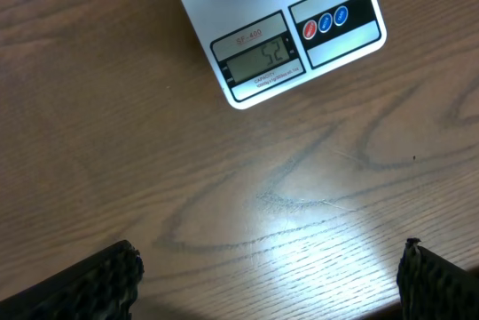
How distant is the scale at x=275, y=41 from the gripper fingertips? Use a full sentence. The distance from the fingertips to the scale at x=275, y=41 is 20 cm.
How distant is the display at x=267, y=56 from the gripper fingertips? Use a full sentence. The distance from the fingertips to the display at x=267, y=56 is 20 cm.
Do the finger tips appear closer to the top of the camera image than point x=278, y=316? Yes.
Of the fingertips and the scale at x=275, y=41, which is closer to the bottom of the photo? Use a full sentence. The fingertips are nearer the bottom of the photo than the scale at x=275, y=41.
